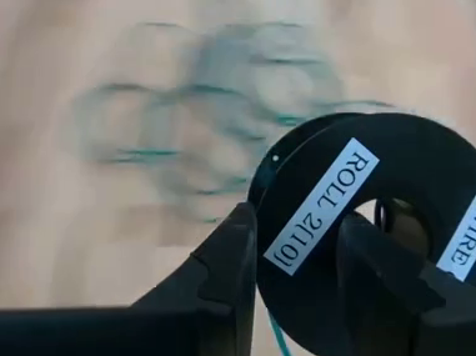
Tell me how long the ROLL label at x=354, y=164 is, end to end.
(A) 0.037 meters (B) 0.004 meters (C) 0.017 meters (D) 0.008 meters
A
